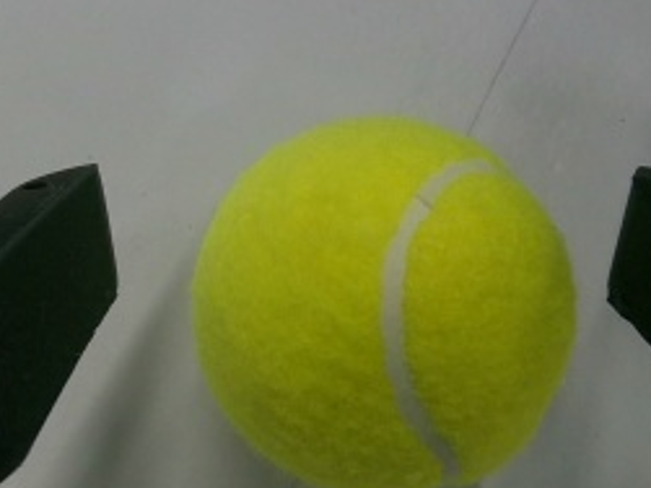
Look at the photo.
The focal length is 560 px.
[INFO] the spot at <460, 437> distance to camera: 8 cm
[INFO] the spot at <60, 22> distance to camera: 15 cm
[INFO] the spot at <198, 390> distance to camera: 12 cm
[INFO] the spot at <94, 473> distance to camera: 11 cm
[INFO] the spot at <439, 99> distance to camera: 17 cm
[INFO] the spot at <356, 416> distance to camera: 8 cm
